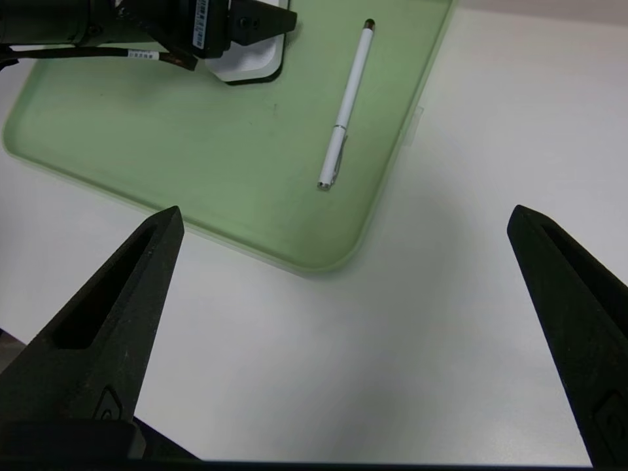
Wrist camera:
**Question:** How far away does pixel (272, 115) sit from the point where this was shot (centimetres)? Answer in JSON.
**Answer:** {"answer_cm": 33.4}

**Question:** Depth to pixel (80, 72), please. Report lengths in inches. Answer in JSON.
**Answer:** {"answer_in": 16.3}

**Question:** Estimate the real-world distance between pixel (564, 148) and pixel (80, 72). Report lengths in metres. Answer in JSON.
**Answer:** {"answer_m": 0.427}

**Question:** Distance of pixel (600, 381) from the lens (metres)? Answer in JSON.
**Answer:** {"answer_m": 0.074}

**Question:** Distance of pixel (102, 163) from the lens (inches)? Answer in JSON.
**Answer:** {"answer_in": 14.7}

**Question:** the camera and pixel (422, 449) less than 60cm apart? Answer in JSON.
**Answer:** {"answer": true}

